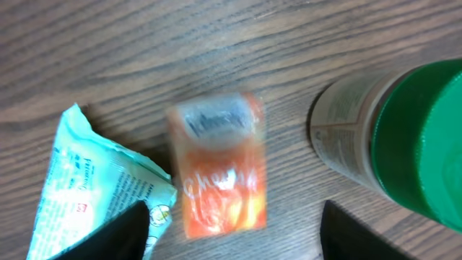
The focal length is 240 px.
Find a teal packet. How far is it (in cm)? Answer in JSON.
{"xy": [103, 177], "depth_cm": 11.7}
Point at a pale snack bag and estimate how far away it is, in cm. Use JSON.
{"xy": [215, 122], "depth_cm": 12.3}
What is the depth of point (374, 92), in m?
0.104
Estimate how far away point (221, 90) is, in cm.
15.0
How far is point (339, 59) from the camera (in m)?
0.156
